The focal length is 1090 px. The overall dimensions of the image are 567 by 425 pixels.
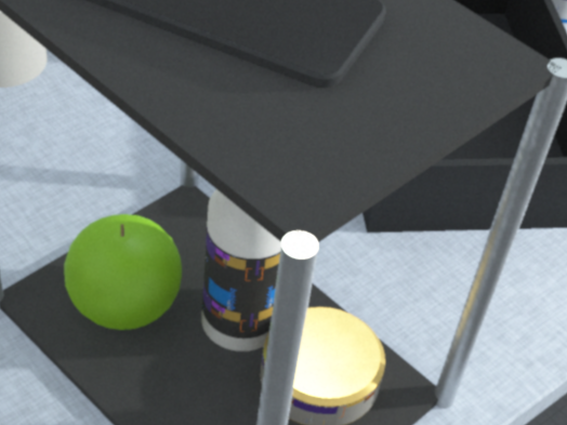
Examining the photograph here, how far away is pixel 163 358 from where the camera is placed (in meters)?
0.776

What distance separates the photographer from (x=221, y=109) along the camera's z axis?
518mm

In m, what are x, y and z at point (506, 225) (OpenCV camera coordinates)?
(0.131, 0.008, 0.640)

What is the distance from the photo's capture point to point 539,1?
1.024m

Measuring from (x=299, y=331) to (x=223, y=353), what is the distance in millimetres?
296

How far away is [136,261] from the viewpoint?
74.2 cm

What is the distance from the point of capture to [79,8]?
56.2 centimetres

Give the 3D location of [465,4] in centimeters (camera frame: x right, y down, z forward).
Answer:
(18.3, -20.8, 110.2)

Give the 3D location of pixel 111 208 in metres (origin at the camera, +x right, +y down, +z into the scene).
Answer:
(-0.139, -0.003, 0.883)

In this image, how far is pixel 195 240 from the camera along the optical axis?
85.7 cm

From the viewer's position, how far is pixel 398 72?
550 mm

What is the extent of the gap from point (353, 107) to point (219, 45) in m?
0.075

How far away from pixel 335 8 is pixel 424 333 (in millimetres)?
332

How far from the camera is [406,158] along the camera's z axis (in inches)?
19.94

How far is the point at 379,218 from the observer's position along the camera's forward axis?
34.64 inches
